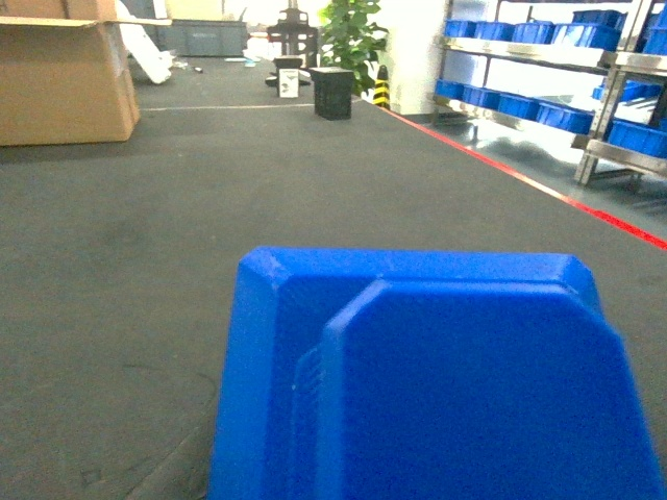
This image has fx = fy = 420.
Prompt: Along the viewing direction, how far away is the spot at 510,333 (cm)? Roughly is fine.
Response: ~6 cm

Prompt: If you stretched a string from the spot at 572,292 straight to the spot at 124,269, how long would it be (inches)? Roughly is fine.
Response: ~22 in

